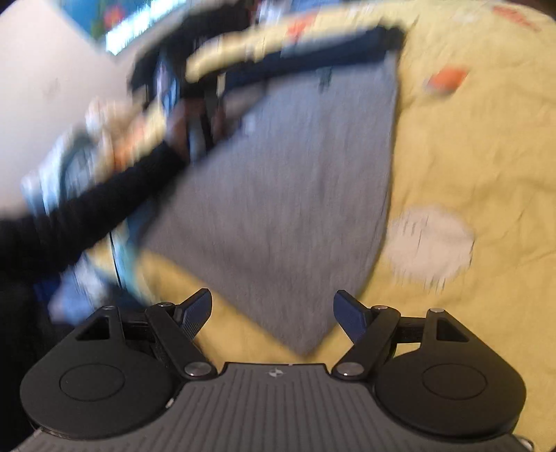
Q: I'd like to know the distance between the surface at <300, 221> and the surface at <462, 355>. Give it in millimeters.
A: Approximately 203 millimeters.
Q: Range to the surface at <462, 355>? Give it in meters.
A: About 0.052 meters from the camera.
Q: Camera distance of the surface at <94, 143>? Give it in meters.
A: The surface at <94, 143> sits about 0.777 meters away.
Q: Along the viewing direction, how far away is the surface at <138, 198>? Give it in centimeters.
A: 37.6 centimeters from the camera.
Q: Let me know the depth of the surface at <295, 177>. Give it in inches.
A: Its depth is about 11.0 inches.
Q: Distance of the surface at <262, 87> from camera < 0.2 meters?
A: Nope
